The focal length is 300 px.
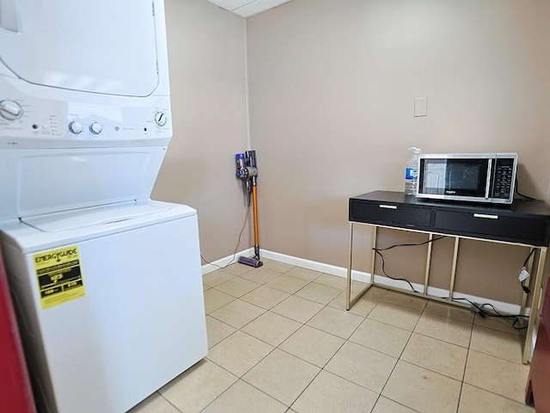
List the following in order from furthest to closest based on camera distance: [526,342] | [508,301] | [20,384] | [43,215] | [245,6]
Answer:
[245,6] > [508,301] > [526,342] > [43,215] > [20,384]

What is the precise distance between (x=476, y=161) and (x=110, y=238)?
75.6 inches

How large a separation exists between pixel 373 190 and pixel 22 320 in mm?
2241

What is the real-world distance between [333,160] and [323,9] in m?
1.22

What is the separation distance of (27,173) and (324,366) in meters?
1.65

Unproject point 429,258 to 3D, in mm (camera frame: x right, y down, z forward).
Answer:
(1139, 384, 2215)

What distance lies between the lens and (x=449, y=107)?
2.03 meters

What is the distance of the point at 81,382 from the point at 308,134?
230cm

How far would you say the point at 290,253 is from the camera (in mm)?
3057

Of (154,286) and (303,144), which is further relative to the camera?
(303,144)

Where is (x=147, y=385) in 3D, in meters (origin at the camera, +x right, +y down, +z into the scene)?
(-0.59, 0.83, 1.38)

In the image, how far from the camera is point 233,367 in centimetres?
162

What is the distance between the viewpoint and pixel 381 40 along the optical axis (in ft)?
7.29

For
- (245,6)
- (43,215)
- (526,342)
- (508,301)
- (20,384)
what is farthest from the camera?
(245,6)

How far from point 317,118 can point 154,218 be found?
5.86 feet

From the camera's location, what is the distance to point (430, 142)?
213 centimetres

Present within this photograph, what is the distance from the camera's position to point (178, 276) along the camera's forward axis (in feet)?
4.77

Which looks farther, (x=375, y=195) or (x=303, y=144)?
(x=303, y=144)

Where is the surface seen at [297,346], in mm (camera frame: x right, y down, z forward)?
(136, 833, 1788)

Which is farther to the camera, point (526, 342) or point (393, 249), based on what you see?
point (393, 249)

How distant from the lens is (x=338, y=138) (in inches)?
100

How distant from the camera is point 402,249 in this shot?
2.38 meters

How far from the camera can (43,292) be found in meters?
1.04
